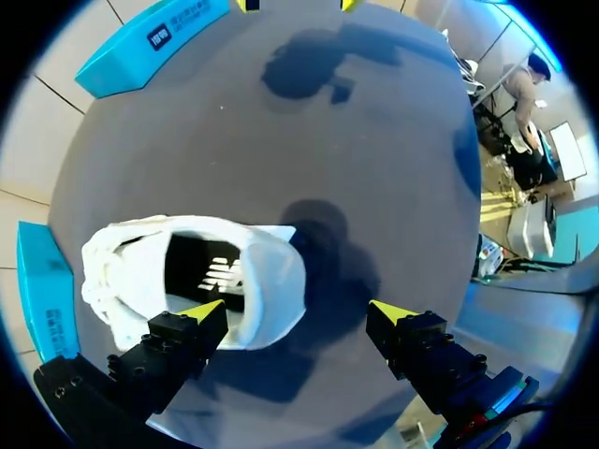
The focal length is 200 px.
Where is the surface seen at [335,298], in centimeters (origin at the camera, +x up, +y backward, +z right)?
(-7.1, -19.0, 3.8)

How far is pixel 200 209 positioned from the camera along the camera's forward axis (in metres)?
0.200

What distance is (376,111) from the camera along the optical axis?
8.47 inches

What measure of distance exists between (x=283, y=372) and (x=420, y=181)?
0.908 ft

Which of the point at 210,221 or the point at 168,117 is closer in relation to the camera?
the point at 210,221

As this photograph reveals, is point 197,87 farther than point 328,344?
Yes

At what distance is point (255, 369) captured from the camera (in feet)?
0.591

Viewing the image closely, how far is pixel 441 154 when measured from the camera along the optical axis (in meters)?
0.209

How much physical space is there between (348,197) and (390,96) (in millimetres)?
182

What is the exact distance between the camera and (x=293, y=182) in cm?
20.3

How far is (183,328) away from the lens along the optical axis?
0.200ft

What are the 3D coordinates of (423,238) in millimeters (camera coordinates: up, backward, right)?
(-12, -197, 145)

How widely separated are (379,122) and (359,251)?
16.7 cm

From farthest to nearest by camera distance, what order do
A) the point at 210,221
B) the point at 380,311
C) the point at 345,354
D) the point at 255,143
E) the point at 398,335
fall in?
the point at 255,143
the point at 345,354
the point at 210,221
the point at 380,311
the point at 398,335

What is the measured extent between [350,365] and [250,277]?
0.182 metres

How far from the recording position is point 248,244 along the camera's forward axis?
3.99 inches

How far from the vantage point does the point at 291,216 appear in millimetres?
199
